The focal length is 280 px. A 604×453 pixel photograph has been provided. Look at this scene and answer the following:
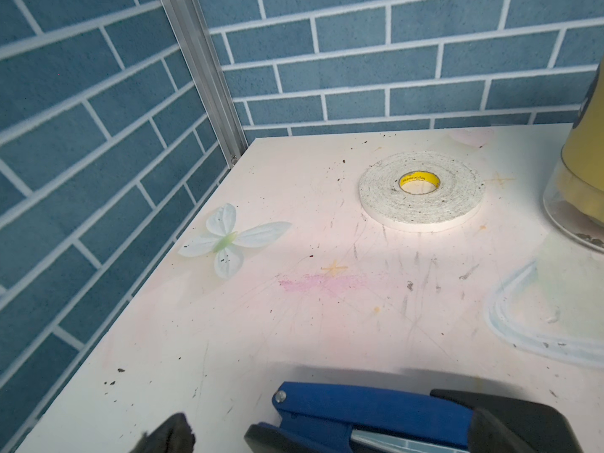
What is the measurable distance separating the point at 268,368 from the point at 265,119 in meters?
0.383

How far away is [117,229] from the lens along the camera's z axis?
0.348 metres

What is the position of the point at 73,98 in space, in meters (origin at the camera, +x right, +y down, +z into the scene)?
(-0.220, -0.115, 0.311)

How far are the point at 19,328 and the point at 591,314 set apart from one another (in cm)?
44.6

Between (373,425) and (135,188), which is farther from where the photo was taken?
(135,188)

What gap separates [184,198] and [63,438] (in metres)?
0.299

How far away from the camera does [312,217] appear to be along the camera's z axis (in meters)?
0.299

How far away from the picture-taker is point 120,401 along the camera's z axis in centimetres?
19.9

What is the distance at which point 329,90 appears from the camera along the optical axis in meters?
0.420

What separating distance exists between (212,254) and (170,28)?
0.298 m

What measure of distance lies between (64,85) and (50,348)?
0.764ft

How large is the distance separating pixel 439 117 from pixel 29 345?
506 millimetres

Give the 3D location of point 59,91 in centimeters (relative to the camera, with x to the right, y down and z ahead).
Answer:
(-22.5, -11.6, 30.0)

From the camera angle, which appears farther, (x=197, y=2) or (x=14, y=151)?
(x=197, y=2)

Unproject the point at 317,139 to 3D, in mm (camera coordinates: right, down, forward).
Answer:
(25, -117, 427)

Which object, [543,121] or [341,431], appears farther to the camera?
[543,121]

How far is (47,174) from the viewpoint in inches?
11.40

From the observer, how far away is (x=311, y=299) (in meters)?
0.223

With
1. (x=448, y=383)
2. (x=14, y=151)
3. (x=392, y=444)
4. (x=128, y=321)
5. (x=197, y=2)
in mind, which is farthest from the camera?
(x=197, y=2)

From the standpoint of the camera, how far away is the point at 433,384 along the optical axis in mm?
159

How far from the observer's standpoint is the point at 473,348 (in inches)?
6.59

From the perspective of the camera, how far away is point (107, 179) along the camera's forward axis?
13.46 inches

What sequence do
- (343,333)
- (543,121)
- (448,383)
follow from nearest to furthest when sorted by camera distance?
1. (448,383)
2. (343,333)
3. (543,121)
